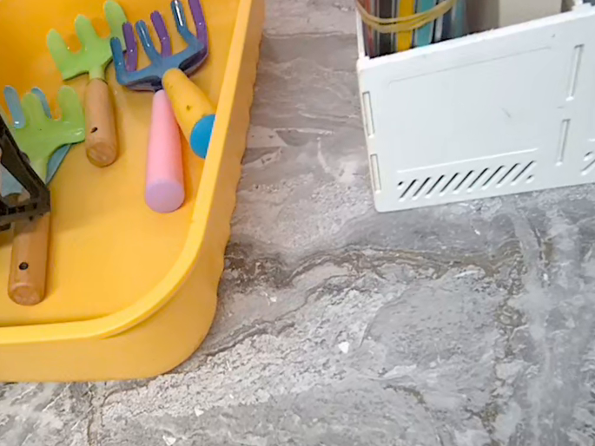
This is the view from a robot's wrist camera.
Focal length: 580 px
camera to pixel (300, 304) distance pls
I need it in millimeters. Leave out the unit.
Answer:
315
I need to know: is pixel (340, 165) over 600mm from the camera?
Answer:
no
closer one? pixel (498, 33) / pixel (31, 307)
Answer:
pixel (498, 33)
